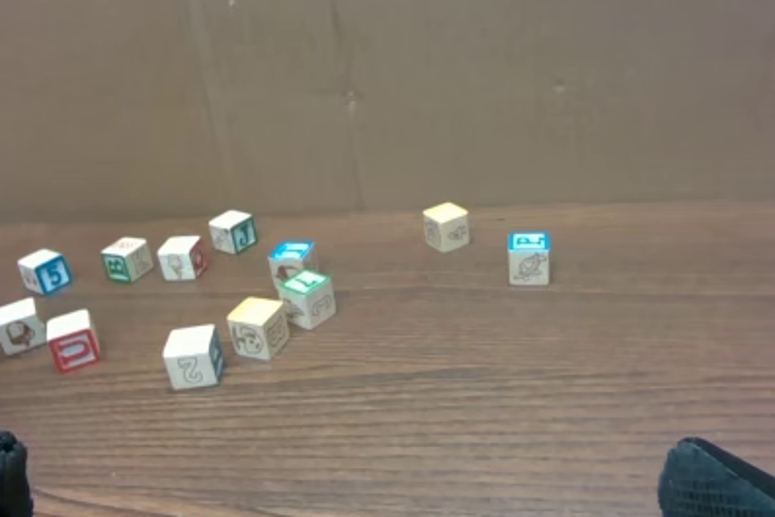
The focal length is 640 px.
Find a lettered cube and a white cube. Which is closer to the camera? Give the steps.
Lettered cube: at (258, 317), depth ≈ 43.5 cm
White cube: at (16, 318), depth ≈ 48.2 cm
Depths: 43.5 < 48.2
Closer: lettered cube
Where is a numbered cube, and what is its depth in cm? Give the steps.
Position in the image: (194, 357)
Opposite edges: (189, 329), (197, 387)
Apparent size = √((197 − 189)² + (387 − 329)²) = 59 px
Physical size ≈ 3.9 cm
Distance from the camera = focal length × physical size / apparent size = 640 × 3.9 / 59 = 42.3 cm
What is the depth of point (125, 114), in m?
0.682
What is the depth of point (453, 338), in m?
0.436
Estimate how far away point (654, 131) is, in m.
0.566
